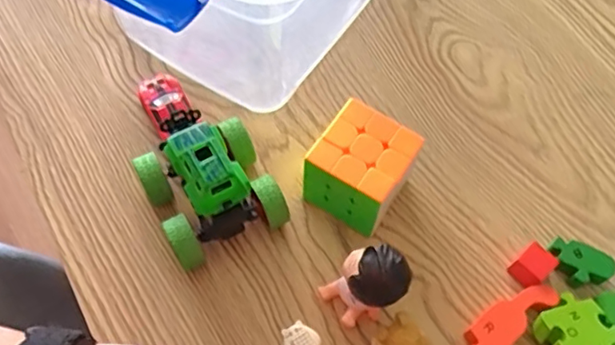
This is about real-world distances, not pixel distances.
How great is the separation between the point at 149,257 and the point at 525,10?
0.366 metres

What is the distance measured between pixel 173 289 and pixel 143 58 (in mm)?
186

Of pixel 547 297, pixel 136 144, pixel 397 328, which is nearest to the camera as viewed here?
pixel 397 328

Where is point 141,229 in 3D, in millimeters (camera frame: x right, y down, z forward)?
(-110, 38, 388)

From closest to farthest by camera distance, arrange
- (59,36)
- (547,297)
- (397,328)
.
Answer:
(397,328)
(547,297)
(59,36)

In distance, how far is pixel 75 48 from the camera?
45.8cm

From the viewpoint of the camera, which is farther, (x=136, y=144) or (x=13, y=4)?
(x=13, y=4)

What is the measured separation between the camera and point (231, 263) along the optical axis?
1.249 feet

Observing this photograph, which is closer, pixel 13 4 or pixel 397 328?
pixel 397 328

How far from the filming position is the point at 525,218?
0.407 metres

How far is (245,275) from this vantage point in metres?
0.380

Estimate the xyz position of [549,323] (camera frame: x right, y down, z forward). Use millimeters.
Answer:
(146, 92, 348)

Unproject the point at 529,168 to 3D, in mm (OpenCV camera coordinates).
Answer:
(163, -3, 424)

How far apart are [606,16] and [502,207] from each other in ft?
0.718

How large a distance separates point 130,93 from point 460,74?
0.836 ft

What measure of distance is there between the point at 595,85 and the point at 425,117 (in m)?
0.146

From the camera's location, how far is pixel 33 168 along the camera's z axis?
1.340 ft

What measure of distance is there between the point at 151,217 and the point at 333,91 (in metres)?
0.165

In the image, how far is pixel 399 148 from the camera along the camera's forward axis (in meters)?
0.362

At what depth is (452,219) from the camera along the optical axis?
40.4cm

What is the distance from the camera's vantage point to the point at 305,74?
0.444m

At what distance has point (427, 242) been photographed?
39.7cm
